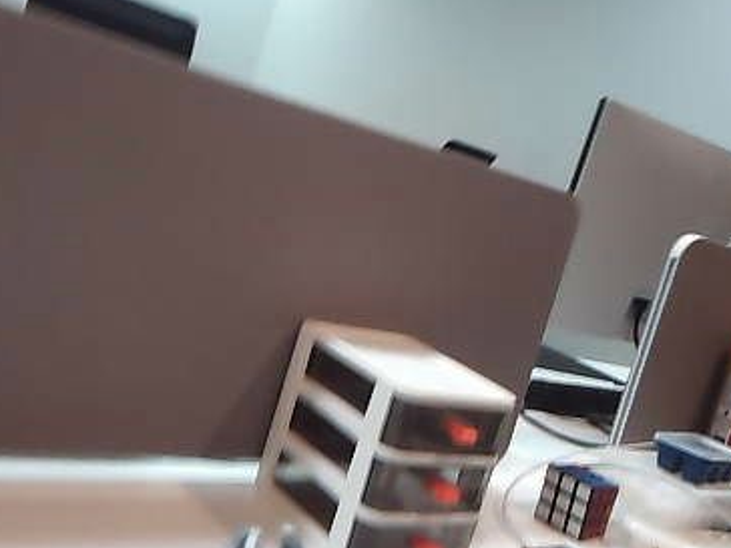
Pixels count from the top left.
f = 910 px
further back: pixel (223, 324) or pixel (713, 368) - Pixel (713, 368).
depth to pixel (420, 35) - 4.01 metres.
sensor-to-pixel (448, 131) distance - 3.75 metres.
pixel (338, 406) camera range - 0.77 metres.
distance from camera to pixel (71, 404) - 0.73 metres.
